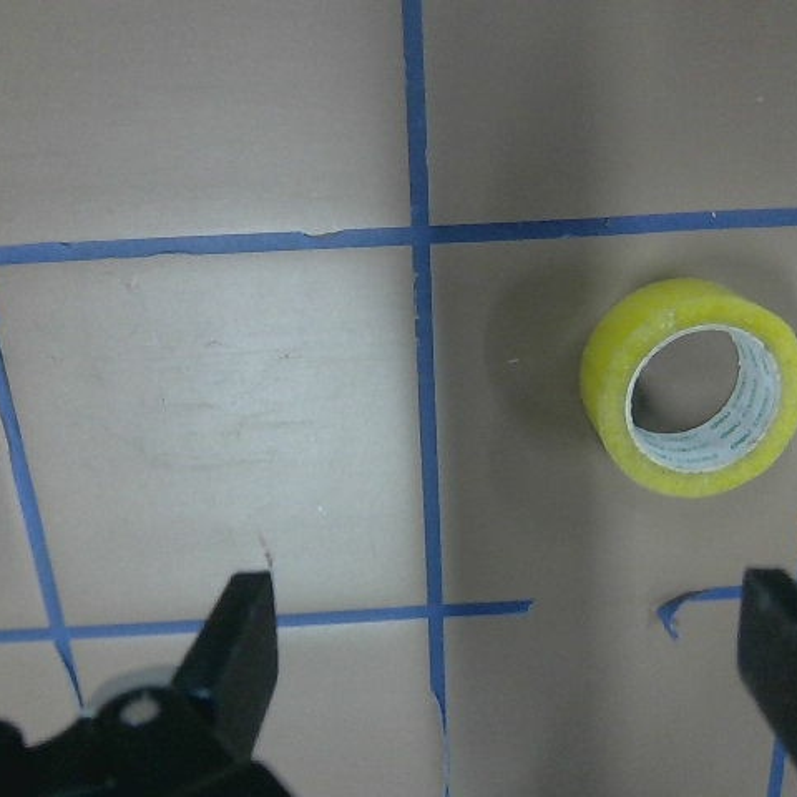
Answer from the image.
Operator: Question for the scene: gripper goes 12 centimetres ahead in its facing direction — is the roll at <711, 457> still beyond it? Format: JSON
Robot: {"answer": true}
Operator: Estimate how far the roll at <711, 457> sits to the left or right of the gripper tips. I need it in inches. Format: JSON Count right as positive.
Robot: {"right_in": 5.0}
